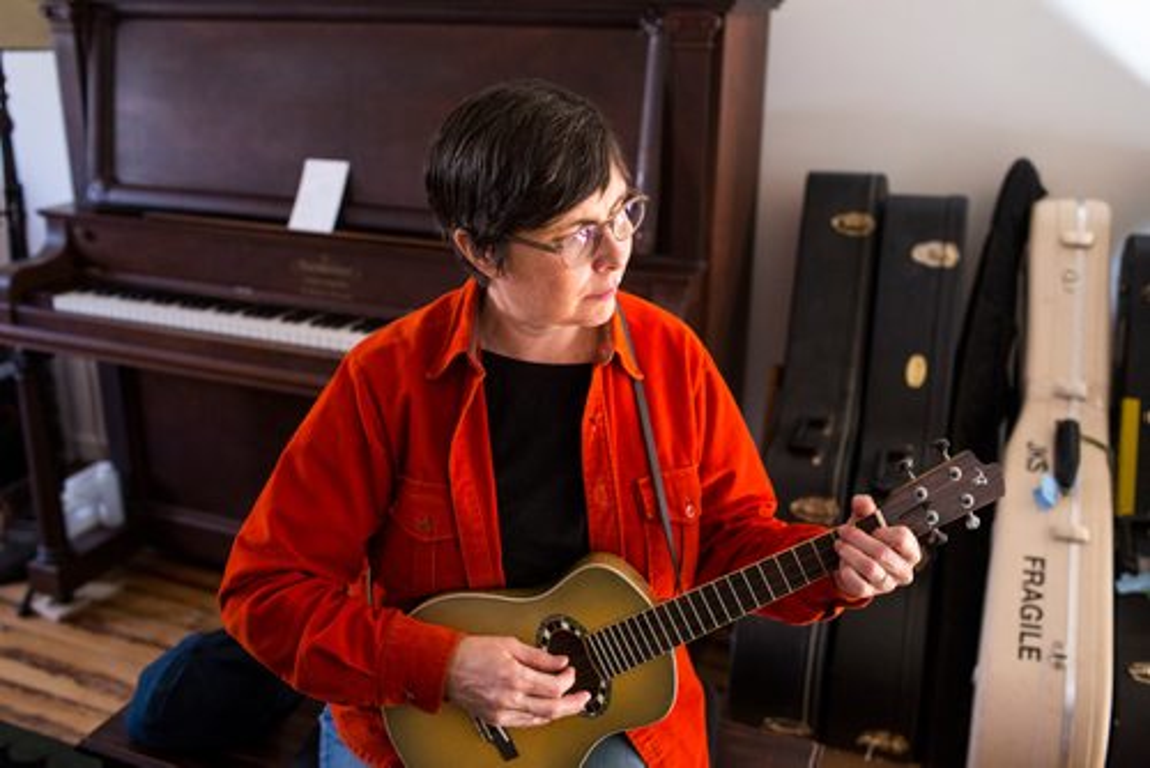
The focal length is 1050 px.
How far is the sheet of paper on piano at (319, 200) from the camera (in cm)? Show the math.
Edge pixels: (330, 159), (311, 232)
Real size: about 15.6 cm
Size in the image = sqrt((330 - 311)^2 + (232 - 159)^2) = 75 px
Depth = focal length * real size / size in the image = 1050 * 15.6 / 75 = 218.4 cm
